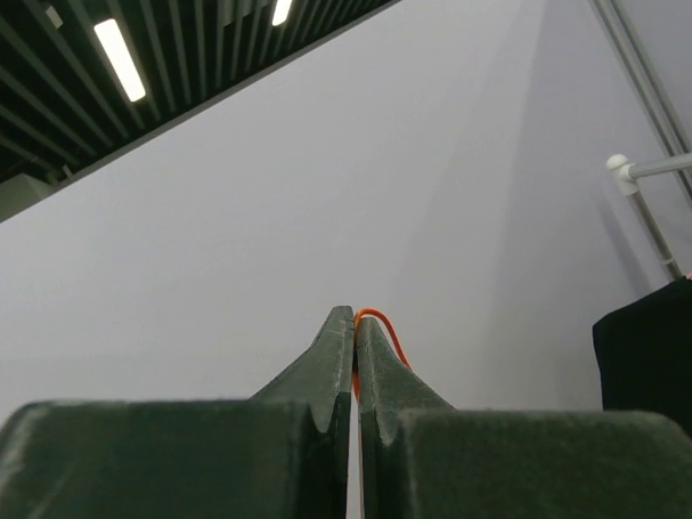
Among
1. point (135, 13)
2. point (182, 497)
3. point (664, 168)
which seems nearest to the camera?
point (182, 497)

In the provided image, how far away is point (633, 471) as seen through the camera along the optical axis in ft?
0.103

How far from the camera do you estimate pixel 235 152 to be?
66.1 centimetres

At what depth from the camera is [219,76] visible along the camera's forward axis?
12.398 feet

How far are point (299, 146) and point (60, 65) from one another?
8.108 ft

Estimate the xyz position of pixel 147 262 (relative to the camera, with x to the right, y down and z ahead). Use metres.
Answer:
(-0.253, 0.004, 0.632)

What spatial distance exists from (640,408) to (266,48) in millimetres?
3768

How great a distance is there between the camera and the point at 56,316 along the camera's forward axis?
23.79 inches

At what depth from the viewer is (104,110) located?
3184 mm

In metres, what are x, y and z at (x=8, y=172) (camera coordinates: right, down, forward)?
(-2.203, -0.566, 3.243)

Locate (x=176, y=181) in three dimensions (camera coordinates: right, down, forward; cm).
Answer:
(-21.9, -10.0, 64.1)

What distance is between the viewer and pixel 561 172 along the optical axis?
79.8cm

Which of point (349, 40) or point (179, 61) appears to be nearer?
point (349, 40)

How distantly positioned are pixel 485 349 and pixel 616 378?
18.5cm

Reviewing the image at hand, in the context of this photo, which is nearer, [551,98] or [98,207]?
[98,207]

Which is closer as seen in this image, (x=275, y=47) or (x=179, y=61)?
(x=179, y=61)

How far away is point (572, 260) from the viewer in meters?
0.803

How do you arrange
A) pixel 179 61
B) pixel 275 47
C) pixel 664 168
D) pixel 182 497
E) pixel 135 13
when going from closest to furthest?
pixel 182 497 → pixel 664 168 → pixel 135 13 → pixel 179 61 → pixel 275 47

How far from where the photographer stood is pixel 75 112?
2996 mm

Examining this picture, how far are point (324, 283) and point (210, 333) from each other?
167mm

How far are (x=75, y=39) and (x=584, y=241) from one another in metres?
2.587

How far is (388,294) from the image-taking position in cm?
71.9

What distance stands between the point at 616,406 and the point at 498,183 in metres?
0.364
